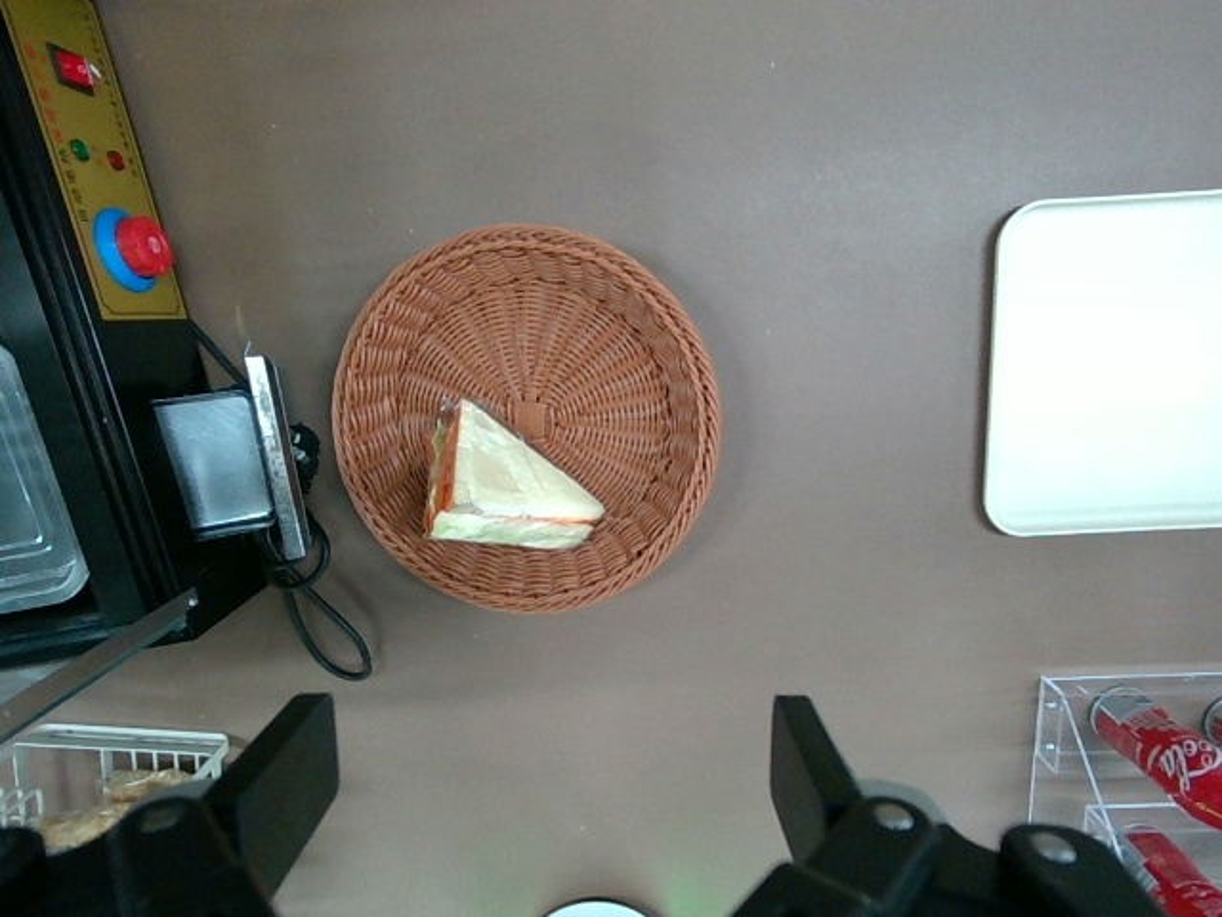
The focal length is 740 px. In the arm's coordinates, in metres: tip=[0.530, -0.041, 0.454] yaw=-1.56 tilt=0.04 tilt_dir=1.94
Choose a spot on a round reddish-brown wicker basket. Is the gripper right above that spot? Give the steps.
Round reddish-brown wicker basket: pixel (526, 411)
Spot straight below the gripper: (618, 435)
Error right in the picture ≈ -0.073 m
Error up in the picture ≈ 0.021 m
Picture right, in the arm's axes = (cos(yaw), sin(yaw)) = (cos(-1.56), sin(-1.56)) = (0.011, -1.000)
Picture up, in the arm's axes = (-sin(yaw), cos(yaw)) = (1.000, 0.011)
Move = error right * picture right + error up * picture up = -0.073 * (0.011, -1.000) + 0.021 * (1.000, 0.011) = (0.020, 0.073) m
Goal = tip + move = (0.530, -0.041) + (0.020, 0.073) = (0.550, 0.032) m
Distance to move = sqrt(0.020^2 + 0.073^2) = 0.076 m
Lined up (within 0.02 m)? 0.076 >= 0.02, so no
